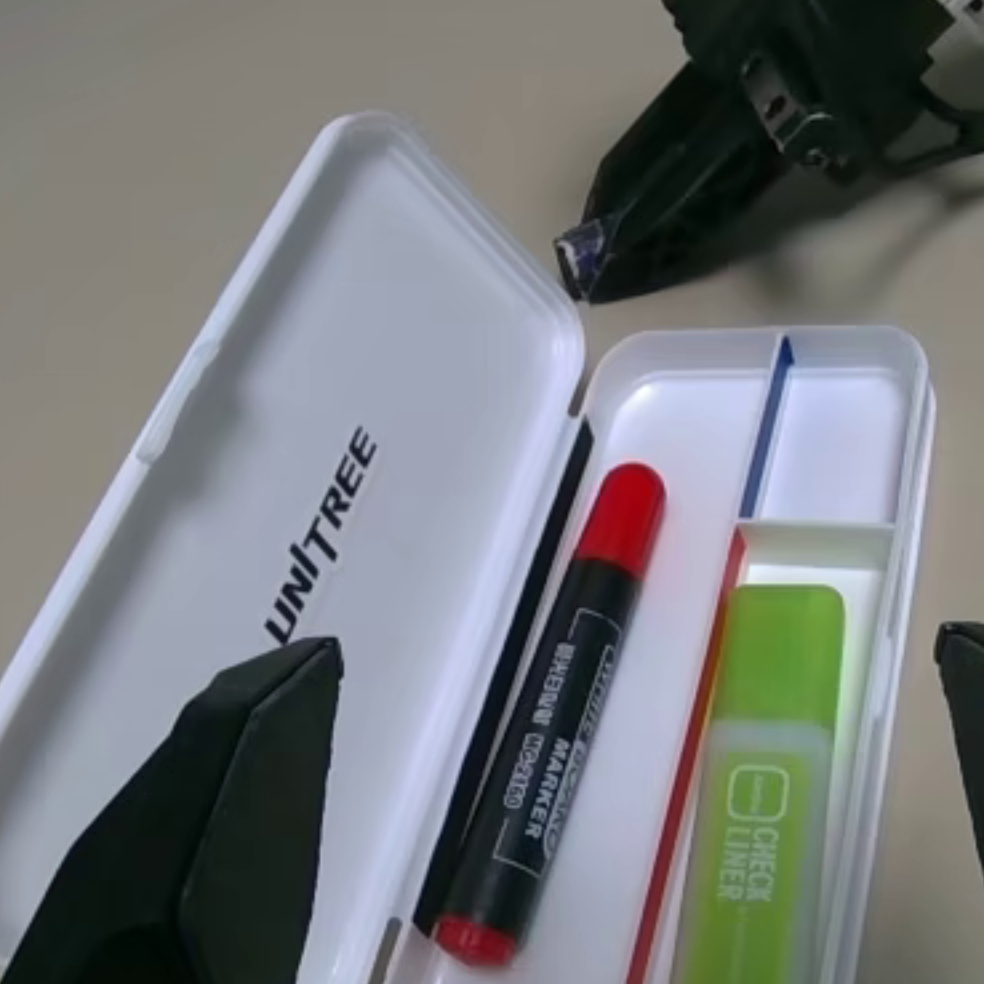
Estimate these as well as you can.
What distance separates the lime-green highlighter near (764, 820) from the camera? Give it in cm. Approx. 20.4 centimetres.
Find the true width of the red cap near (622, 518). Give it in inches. Approx. 0.6 inches.
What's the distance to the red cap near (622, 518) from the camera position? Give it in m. Approx. 0.254 metres.
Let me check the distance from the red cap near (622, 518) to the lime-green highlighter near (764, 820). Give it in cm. Approx. 8.4 centimetres.
